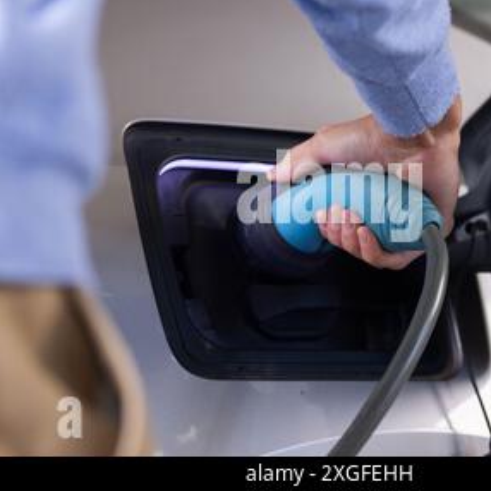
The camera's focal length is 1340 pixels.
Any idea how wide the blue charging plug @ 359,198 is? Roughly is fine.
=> 8 centimeters
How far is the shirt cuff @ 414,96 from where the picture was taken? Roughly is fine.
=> 109 centimeters
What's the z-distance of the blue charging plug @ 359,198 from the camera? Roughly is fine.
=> 122 centimeters
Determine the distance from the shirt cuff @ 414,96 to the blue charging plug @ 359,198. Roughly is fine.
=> 16 centimeters
